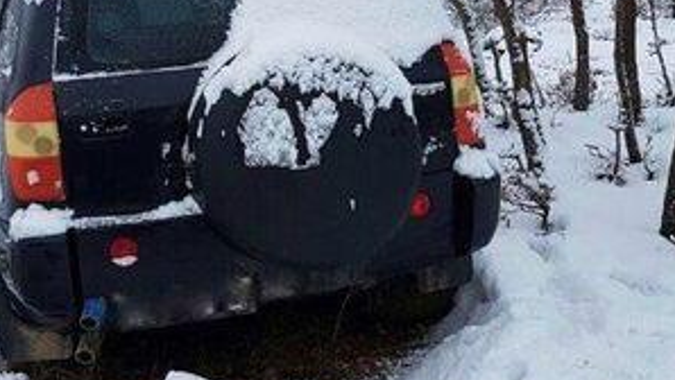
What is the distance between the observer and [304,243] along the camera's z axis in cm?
341

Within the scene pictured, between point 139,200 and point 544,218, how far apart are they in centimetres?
265

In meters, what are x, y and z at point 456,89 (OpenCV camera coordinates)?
(0.46, -0.40, 3.83)

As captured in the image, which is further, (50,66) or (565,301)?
(565,301)

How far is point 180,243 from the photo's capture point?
3.46m

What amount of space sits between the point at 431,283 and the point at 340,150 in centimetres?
95

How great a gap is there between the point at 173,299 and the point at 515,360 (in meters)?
1.37

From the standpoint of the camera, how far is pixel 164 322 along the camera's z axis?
3573mm

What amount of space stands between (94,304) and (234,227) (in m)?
0.59

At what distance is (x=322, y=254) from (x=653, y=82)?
15.3 m

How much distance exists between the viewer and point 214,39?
3.48 meters

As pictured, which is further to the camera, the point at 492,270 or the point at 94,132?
the point at 492,270

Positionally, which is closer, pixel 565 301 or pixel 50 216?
pixel 50 216

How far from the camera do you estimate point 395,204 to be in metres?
3.53

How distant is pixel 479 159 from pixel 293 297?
0.93 m

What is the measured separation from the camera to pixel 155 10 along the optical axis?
3441 millimetres

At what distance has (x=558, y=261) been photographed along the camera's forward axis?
483 cm

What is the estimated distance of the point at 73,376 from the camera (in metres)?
4.10

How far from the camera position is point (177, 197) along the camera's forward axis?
3.43m

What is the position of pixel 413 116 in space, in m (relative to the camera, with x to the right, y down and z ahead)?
(0.27, -0.27, 3.51)

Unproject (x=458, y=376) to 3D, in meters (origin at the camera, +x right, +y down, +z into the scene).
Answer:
(0.47, 0.74, 3.88)
